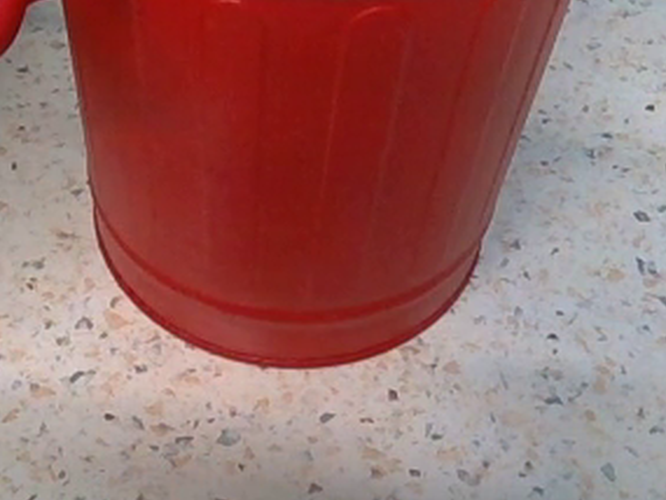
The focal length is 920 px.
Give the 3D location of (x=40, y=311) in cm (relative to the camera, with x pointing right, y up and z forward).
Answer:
(-6.3, -1.3, 19.3)

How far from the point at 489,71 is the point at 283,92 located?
3.3 cm

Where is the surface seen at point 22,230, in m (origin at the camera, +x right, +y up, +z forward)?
(-0.071, 0.005, 0.205)

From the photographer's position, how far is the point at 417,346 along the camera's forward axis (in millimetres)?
198

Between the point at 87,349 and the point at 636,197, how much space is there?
13.7 cm

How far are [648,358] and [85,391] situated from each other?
0.391 ft

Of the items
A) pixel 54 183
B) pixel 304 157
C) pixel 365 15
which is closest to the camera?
pixel 365 15

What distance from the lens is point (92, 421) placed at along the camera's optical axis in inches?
7.04

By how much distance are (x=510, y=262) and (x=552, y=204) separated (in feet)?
0.07

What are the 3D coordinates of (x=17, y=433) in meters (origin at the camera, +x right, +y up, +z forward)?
(-0.062, -0.036, 0.175)

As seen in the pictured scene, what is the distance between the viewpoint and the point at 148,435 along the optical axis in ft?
0.58

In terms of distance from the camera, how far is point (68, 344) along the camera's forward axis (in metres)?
0.19

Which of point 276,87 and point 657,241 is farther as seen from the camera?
point 657,241

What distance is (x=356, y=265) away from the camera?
16.8cm

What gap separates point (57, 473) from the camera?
17.2 centimetres

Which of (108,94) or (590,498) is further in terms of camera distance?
(590,498)

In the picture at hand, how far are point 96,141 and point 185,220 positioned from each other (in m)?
0.02

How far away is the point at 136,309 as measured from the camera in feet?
0.64

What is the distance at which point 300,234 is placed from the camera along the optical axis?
15.7 centimetres

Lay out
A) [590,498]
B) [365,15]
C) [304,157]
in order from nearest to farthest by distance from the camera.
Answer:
1. [365,15]
2. [304,157]
3. [590,498]

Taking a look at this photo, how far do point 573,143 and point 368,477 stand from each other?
0.358 ft

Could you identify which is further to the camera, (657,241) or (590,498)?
(657,241)

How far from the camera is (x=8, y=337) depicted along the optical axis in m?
0.19
